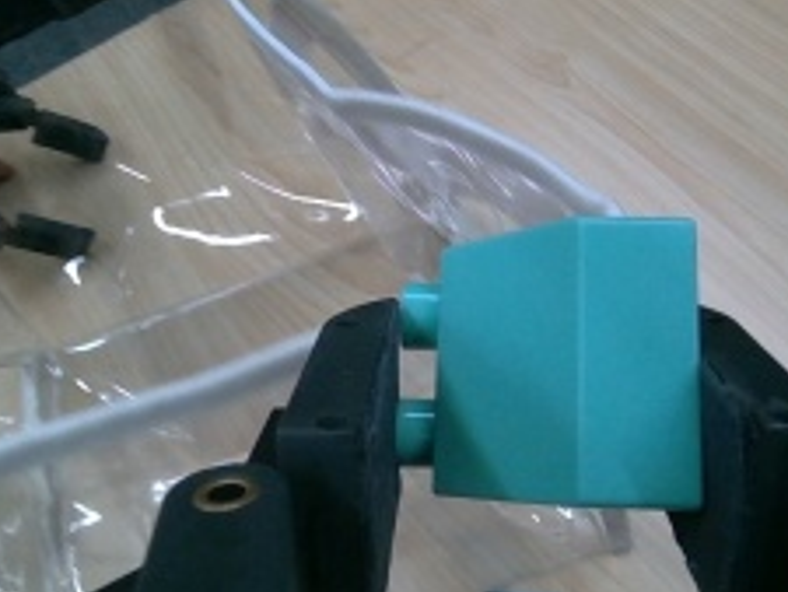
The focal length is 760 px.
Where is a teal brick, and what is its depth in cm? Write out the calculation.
Pixel: (572, 362)
Edge pixels: (549, 225), (549, 502)
Span in pixels = 502 - 225 = 277 px
Real span ≈ 3.2 cm
Distance = focal length × real span / span in pixels = 760 × 3.2 / 277 = 8.8 cm
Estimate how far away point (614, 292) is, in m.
0.09
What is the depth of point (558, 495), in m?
0.08
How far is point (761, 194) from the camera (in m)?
0.41
